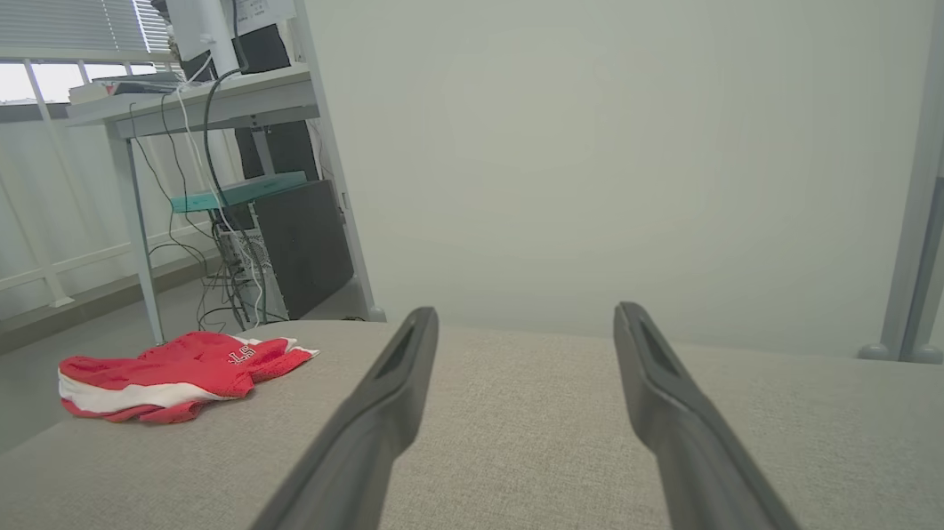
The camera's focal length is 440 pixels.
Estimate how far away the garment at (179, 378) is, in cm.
49.2
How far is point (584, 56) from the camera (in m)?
0.656
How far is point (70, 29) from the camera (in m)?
1.658
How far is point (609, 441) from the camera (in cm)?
31.6
